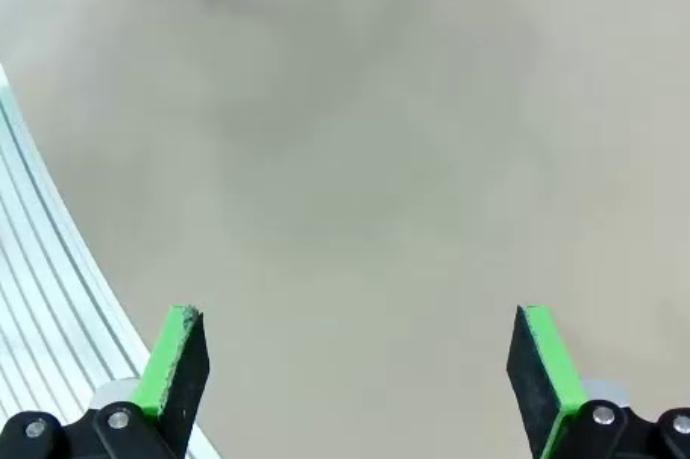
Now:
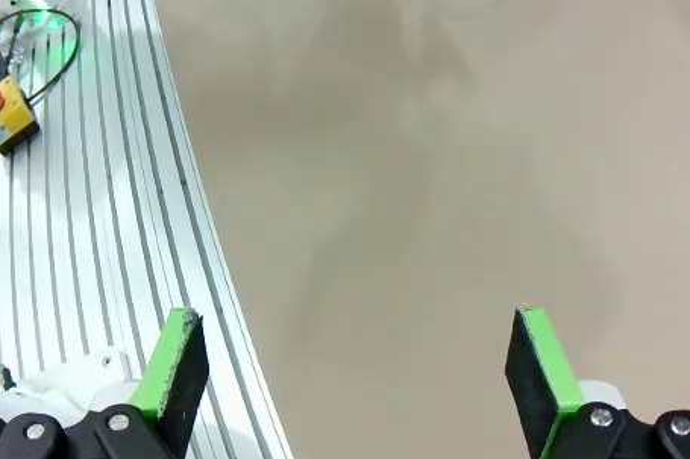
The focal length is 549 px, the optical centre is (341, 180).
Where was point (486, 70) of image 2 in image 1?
[382, 92]
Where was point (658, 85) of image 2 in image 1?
[590, 53]
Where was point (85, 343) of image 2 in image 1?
hidden
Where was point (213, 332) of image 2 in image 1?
hidden
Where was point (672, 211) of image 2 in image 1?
[625, 227]
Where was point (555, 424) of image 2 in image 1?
on the gripper
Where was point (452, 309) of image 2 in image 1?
[408, 402]
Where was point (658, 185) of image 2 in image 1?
[606, 198]
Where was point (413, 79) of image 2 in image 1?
[302, 129]
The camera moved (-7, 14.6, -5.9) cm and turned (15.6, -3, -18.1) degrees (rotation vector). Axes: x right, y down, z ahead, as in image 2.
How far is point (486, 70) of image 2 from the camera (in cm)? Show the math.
In image 1: (382, 92)
Lens distortion: small
Without the rotation = (382, 92) rotated by (-15.6, 3, 18.1) degrees = (412, 262)
Disparity in y = 262 - 70 = 192 px
Pixels from centre = 262 - 180 = 82 px
Depth = (focal length * move down - pixels from centre * move ahead) / disparity = (549 * 14.6 - 82 * (-5.9)) / 192 = (8015.4 - (-483.8)) / 192 = 8499.2 / 192 = 44.3 cm
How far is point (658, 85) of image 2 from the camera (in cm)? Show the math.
In image 1: (590, 53)
Lens distortion: too large to triangulate
Depth: about 40.3 cm
